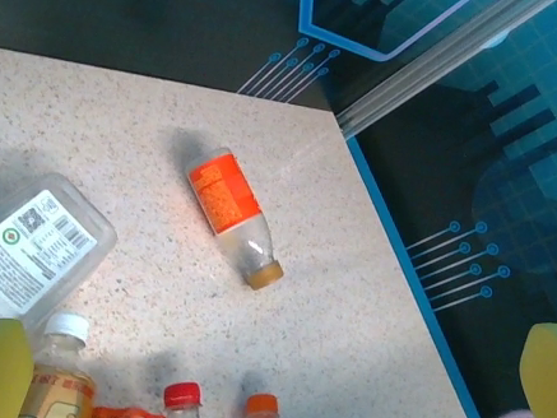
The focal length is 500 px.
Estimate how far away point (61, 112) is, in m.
0.507
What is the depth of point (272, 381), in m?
0.521
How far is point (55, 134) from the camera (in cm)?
49.0
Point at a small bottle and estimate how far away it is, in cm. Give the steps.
Location: (226, 198)
Endpoints: (205, 154), (267, 284)
Size in the image = √((267 − 205)² + (284 − 154)²) = 144 px
Actual size ≈ 15.6 cm
Depth = focal length × actual size / size in the image = 500 × 15.6 / 144 = 54.2 cm
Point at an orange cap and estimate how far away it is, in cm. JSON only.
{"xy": [263, 402], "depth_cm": 46.6}
